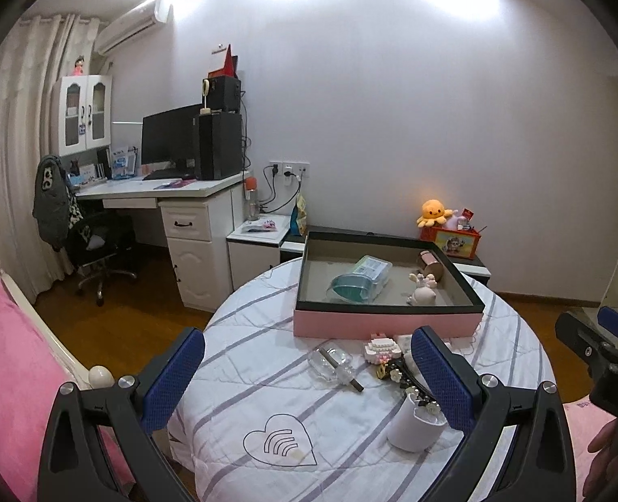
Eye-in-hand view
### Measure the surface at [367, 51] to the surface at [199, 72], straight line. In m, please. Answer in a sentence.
That's roughly 1.10 meters.

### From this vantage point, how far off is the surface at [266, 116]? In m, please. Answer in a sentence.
That's 1.34 meters.

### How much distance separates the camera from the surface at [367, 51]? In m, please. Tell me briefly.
1.07 meters from the camera.

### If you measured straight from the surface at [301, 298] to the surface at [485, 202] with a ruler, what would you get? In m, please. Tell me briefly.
1.54 meters

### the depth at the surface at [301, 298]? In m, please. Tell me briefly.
Roughly 0.35 meters from the viewpoint.

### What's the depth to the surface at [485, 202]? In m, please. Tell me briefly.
Maybe 1.30 meters.

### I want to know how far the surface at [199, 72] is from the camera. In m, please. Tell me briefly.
Approximately 1.25 meters.

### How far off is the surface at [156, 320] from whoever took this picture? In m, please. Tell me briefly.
1.24 meters.

